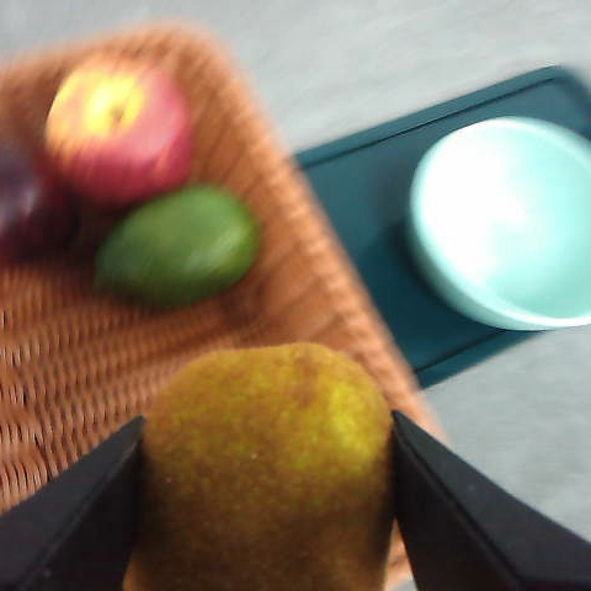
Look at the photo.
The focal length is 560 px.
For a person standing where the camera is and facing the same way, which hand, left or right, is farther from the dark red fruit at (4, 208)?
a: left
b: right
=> b: right
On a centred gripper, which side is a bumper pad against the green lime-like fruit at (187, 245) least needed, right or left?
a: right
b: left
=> a: right
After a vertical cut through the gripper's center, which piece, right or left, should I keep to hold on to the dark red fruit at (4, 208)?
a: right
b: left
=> b: left
